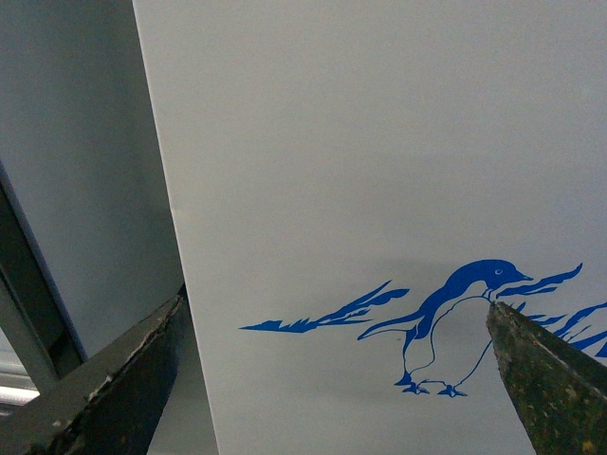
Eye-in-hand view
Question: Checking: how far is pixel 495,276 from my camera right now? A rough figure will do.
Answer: It's roughly 21 cm from the lens.

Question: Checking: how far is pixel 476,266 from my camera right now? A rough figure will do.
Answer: It's roughly 21 cm from the lens.

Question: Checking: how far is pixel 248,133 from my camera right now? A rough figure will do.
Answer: It's roughly 18 cm from the lens.

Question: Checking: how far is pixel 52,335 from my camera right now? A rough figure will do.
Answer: It's roughly 41 cm from the lens.

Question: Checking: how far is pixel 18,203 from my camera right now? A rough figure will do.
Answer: It's roughly 35 cm from the lens.

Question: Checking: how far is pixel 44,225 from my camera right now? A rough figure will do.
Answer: It's roughly 38 cm from the lens.

